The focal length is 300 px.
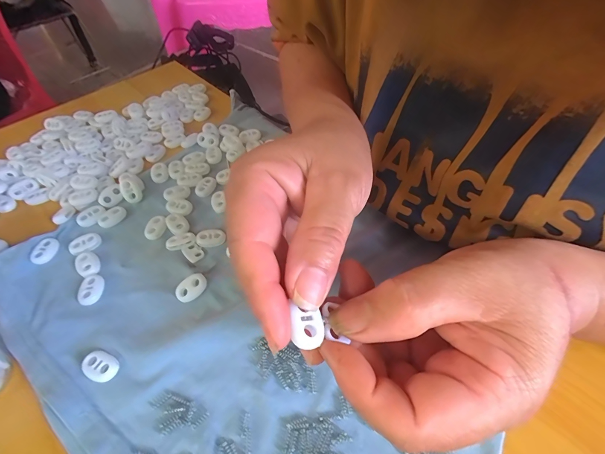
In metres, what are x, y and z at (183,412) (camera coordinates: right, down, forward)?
(-0.067, 0.104, 0.171)

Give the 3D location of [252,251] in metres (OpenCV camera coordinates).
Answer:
(-0.019, 0.010, 0.118)

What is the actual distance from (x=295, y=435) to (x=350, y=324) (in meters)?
0.09

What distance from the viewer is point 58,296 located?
0.21 m

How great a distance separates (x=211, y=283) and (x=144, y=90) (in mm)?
370

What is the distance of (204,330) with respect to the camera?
0.631 feet

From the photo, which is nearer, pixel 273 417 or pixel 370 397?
pixel 370 397

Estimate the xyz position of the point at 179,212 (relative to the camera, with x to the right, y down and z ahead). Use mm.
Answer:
(-102, -12, 254)

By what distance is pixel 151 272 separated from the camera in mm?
225

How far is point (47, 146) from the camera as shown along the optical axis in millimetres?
308

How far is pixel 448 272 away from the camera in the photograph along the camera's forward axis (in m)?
0.12

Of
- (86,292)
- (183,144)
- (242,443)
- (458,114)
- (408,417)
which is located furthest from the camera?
(183,144)

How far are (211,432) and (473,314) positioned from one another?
0.15 meters

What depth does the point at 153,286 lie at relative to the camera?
22.0 centimetres

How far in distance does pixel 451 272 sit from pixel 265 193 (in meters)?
0.08

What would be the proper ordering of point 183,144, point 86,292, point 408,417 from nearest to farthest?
point 408,417 < point 86,292 < point 183,144

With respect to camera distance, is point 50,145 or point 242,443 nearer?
point 242,443

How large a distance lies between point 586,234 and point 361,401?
0.504 ft

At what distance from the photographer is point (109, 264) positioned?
0.23m

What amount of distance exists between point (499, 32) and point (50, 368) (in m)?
0.32

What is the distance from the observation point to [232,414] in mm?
172

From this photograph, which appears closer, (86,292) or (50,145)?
(86,292)

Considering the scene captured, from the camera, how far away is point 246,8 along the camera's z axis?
3.172 ft
